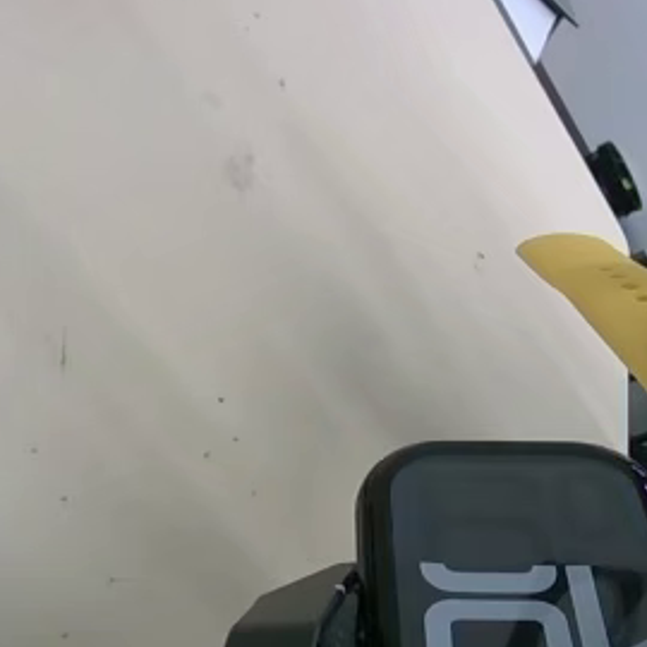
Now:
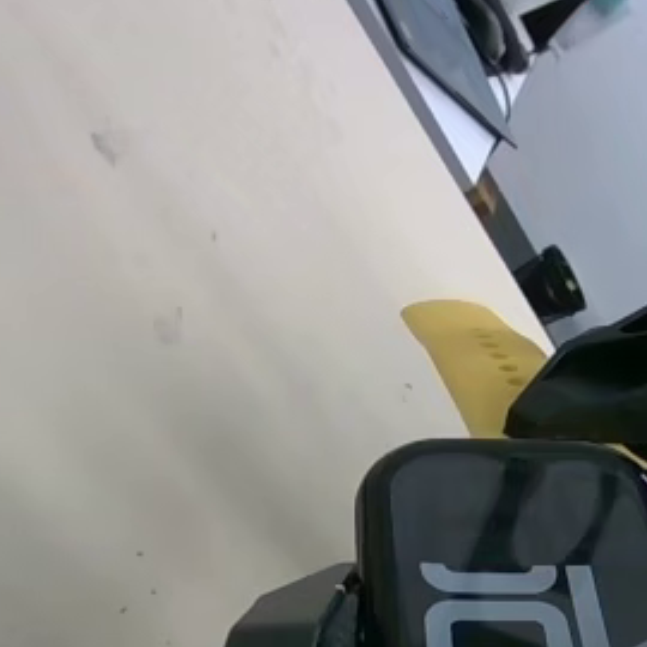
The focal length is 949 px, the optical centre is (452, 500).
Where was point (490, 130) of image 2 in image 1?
[550, 6]
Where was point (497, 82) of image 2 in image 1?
out of view
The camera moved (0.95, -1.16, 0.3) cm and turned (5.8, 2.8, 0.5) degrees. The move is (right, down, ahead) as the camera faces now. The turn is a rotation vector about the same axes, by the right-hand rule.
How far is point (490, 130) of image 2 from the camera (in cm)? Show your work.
Same point in image 1: (550, 6)
Lens distortion: too large to triangulate
Depth by eye ≈ 102.4 cm
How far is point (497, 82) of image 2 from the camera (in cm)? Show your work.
Same point in image 1: out of view, so can't triangulate
Depth by eye ≈ 124.9 cm
